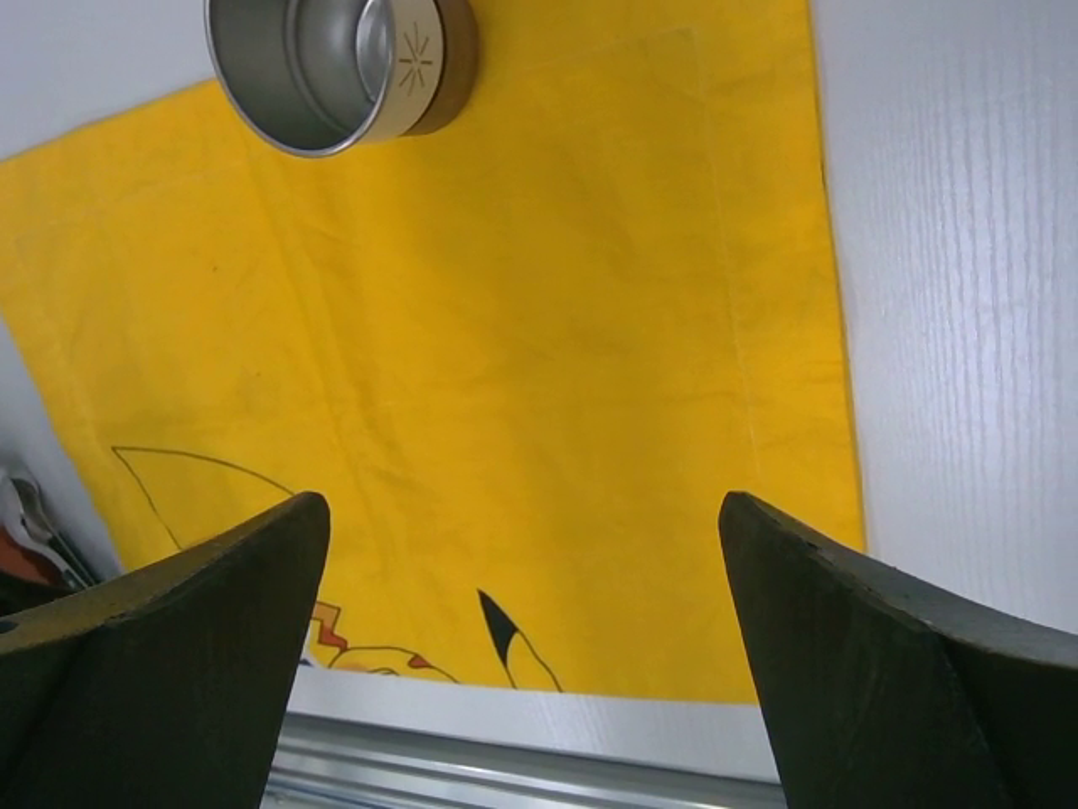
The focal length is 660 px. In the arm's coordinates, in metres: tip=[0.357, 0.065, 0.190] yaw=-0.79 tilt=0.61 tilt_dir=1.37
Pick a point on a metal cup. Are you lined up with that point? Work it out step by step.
Metal cup: at (324, 76)
Going straight down, the gripper lands at: (665, 322)
Error right in the picture: about -0.143 m
Error up in the picture: about 0.101 m
Picture right, in the arm's axes = (cos(yaw), sin(yaw)) = (cos(-0.79), sin(-0.79)) = (0.704, -0.710)
Picture up, in the arm's axes = (-sin(yaw), cos(yaw)) = (0.710, 0.704)
Move = error right * picture right + error up * picture up = -0.143 * (0.704, -0.710) + 0.101 * (0.710, 0.704) = (-0.029, 0.173) m
Goal = tip + move = (0.357, 0.065) + (-0.029, 0.173) = (0.328, 0.238) m
Distance to move = sqrt((-0.029)^2 + 0.173^2) = 0.175 m
Lined up (within 0.02 m)? 0.175 >= 0.02, so no
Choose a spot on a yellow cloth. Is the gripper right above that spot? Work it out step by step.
Yellow cloth: at (526, 329)
Going straight down, the gripper lands at: (665, 322)
Error right in the picture: about -0.068 m
Error up in the picture: about -0.010 m
Picture right, in the arm's axes = (cos(yaw), sin(yaw)) = (cos(-0.79), sin(-0.79)) = (0.704, -0.710)
Picture up, in the arm's axes = (-sin(yaw), cos(yaw)) = (0.710, 0.704)
Move = error right * picture right + error up * picture up = -0.068 * (0.704, -0.710) + (-0.010) * (0.710, 0.704) = (-0.055, 0.041) m
Goal = tip + move = (0.357, 0.065) + (-0.055, 0.041) = (0.302, 0.106) m
Distance to move = sqrt((-0.055)^2 + 0.041^2) = 0.069 m
Lined up (within 0.02 m)? 0.069 >= 0.02, so no
